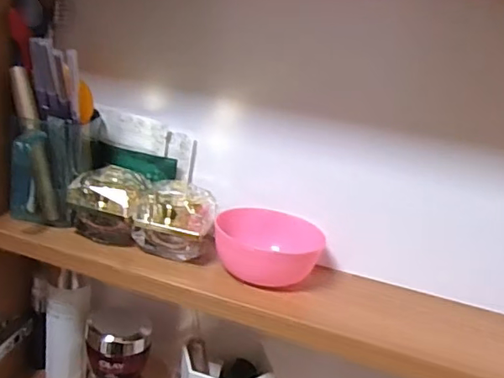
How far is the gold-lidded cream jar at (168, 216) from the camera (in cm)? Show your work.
Endpoints: (132, 221), (215, 221)
Real size ≈ 6.9 cm
Apparent size = 215 - 132 = 83 px
Focal length ≈ 550 px
Depth = focal length × real size / apparent size = 550 × 6.9 / 83 = 45.7 cm
